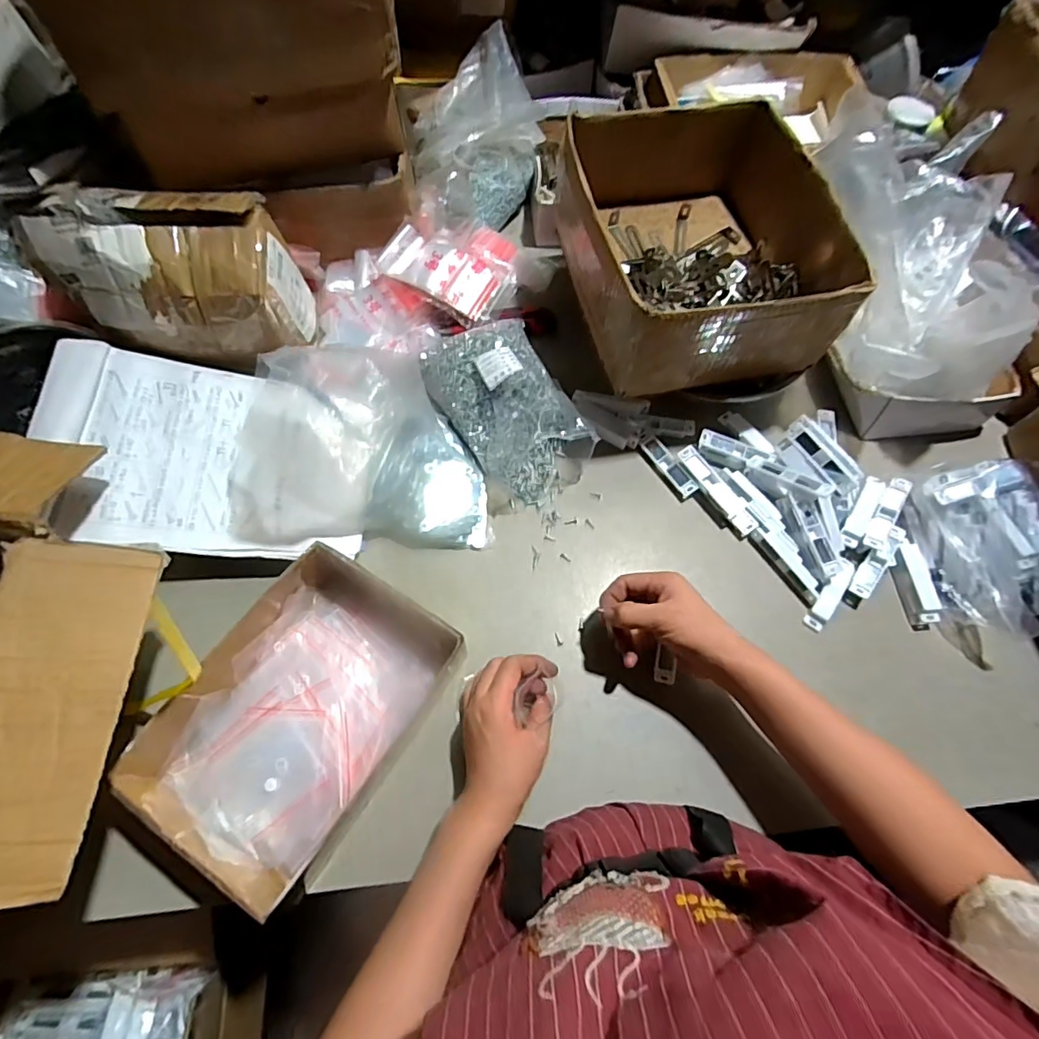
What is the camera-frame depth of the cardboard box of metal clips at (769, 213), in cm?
63.4
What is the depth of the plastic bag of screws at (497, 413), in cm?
63.4
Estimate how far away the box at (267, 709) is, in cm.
48.3
